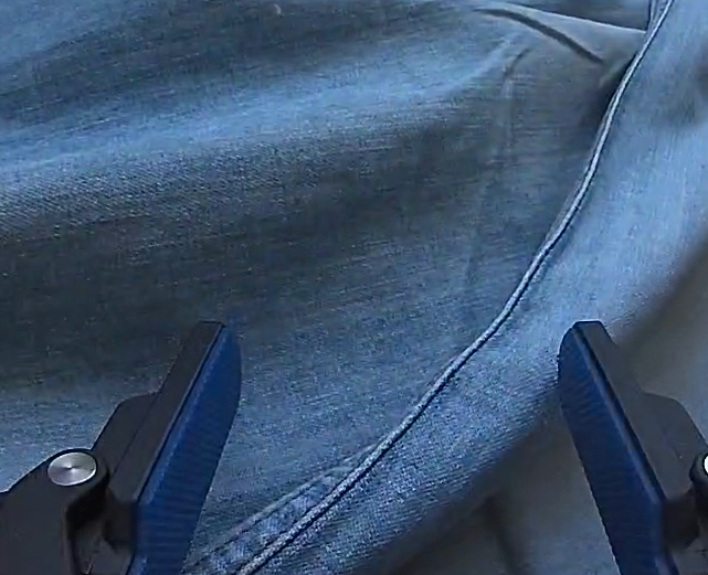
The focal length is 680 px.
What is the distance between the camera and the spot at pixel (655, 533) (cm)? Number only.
7
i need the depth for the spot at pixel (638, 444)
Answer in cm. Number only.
8
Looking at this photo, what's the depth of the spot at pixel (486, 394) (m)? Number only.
0.14
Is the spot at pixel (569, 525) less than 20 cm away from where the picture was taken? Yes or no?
yes
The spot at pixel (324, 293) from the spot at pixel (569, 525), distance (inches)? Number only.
3
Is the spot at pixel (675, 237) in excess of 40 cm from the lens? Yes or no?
no
